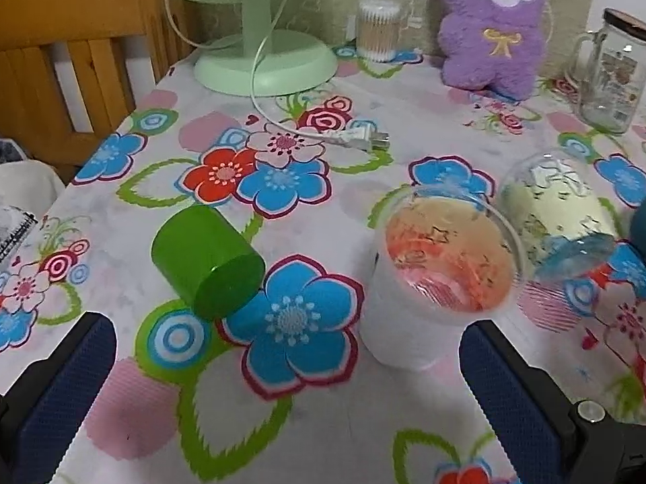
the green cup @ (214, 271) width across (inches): 2.6
